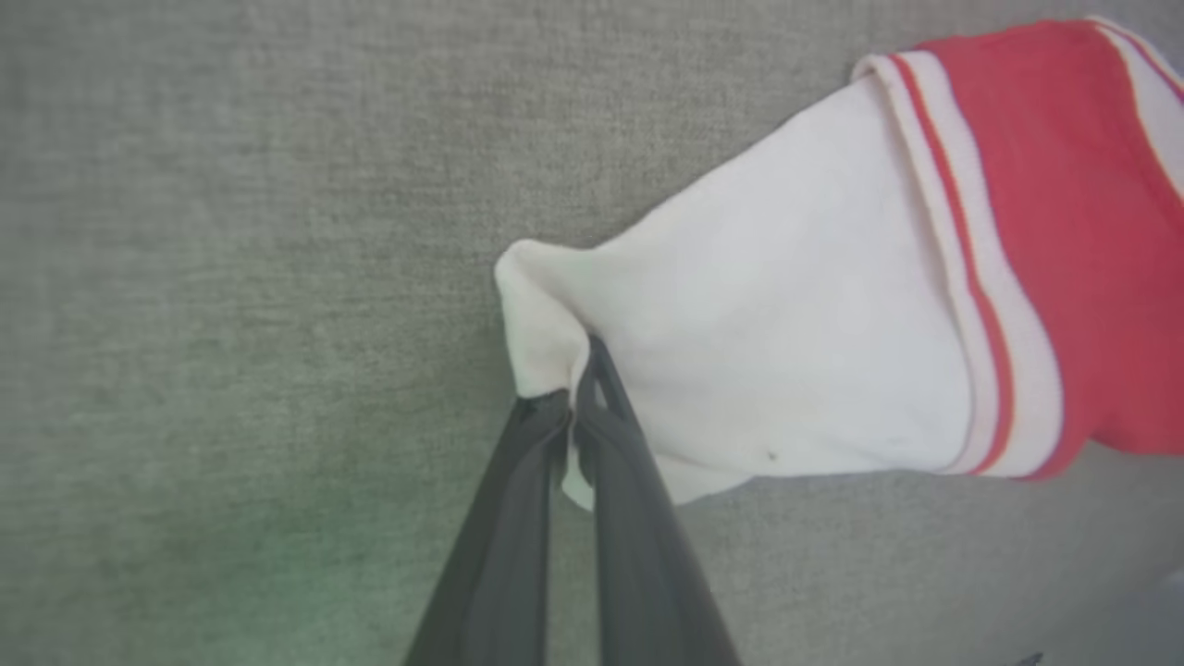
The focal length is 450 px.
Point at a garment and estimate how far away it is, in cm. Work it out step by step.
Pixel: (890, 303)
Endpoints: (833, 94), (859, 471)
Span in the image = √((859 − 833)² + (471 − 94)²) = 378 px
True span ≈ 9.1 cm
Distance from the camera = focal length × true span ÷ span in the image = 450 × 9.1 ÷ 378 = 10.8 cm
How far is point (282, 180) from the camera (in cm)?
7.8
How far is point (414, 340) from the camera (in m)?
0.086
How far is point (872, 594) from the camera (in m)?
0.132
